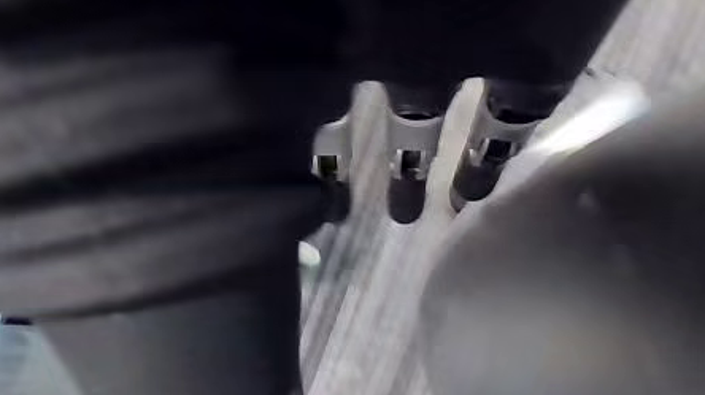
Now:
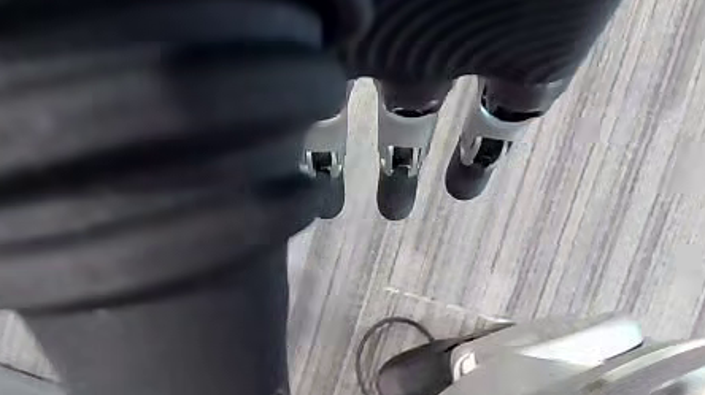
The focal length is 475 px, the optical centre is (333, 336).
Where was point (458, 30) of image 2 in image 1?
on the gripper
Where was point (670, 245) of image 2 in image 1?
out of view
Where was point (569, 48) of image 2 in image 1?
on the gripper
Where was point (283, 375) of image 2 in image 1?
on the gripper
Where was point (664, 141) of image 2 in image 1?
out of view
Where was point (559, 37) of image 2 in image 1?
on the gripper
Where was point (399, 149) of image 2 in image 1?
on the gripper
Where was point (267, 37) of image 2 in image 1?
on the gripper
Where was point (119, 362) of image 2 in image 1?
on the gripper
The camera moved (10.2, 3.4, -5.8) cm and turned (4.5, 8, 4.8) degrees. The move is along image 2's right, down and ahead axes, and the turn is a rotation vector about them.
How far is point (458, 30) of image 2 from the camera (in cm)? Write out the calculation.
In image 1: it moves with the camera, so can't triangulate
Estimated depth: about 7.0 cm
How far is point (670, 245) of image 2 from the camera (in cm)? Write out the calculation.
In image 1: out of view, so can't triangulate
Estimated depth: about 53.2 cm
